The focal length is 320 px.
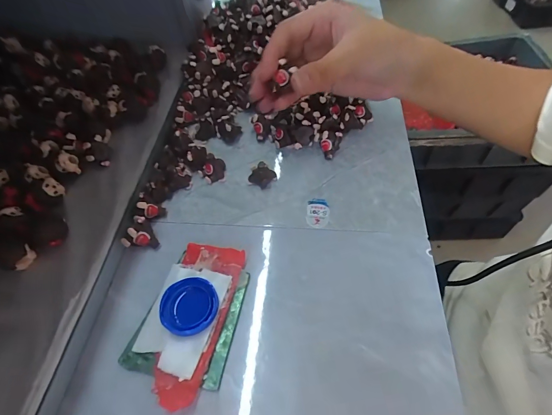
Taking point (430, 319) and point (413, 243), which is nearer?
point (430, 319)

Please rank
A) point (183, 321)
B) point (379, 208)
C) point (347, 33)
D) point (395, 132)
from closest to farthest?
1. point (183, 321)
2. point (347, 33)
3. point (379, 208)
4. point (395, 132)

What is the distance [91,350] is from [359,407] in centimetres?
17.6

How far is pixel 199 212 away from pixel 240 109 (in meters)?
0.136

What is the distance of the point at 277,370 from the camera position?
199 mm

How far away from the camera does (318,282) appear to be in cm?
23.2

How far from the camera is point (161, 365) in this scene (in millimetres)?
199

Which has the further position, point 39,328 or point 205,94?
point 205,94

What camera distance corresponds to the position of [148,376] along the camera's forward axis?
20.4 cm

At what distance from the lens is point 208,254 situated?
24.3 centimetres

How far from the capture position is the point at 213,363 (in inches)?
7.96

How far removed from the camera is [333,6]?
0.245 meters

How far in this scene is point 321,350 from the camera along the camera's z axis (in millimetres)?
205

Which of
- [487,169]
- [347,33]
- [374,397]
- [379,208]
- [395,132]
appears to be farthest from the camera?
[487,169]

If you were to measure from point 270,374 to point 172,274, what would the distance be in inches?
3.92

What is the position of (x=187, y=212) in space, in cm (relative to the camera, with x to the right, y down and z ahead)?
(-7.6, 0.4, 27.9)

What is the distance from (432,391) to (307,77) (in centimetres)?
21.6

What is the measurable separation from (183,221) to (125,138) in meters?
0.108

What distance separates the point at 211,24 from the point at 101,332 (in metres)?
0.351

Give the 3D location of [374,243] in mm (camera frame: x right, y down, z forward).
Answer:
(76, 28, 248)

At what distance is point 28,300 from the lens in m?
0.218

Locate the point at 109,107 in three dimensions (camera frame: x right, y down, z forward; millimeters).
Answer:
(-160, -95, 309)

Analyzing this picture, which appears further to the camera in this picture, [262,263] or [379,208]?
[379,208]
